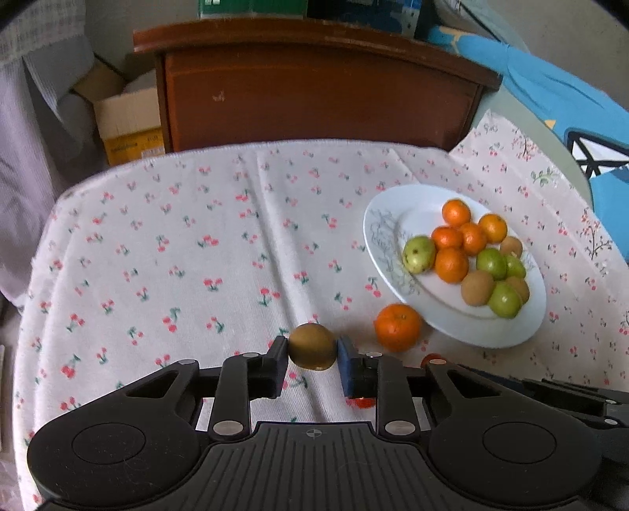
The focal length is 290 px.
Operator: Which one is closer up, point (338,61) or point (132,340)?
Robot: It looks like point (132,340) is nearer.
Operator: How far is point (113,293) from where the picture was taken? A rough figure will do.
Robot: The camera is 186 mm from point (113,293).
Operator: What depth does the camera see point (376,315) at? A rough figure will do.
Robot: 210 mm or so.
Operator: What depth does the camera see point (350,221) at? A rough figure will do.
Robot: Estimated at 272 mm.
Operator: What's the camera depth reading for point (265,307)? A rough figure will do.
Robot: Around 201 mm.
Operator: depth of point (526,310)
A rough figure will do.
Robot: That's 217 mm.
